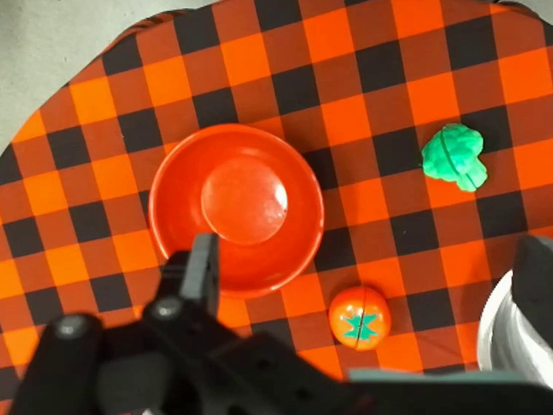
Query: Find the depth of the point at 191,124.
Result: 54.2 centimeters
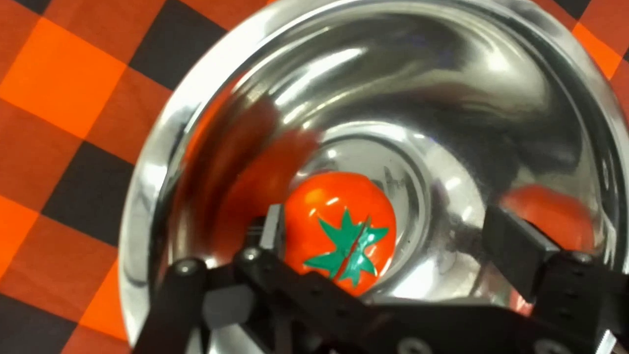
Query: Find the depth of the point at 33,150.
Result: 16.8 centimeters
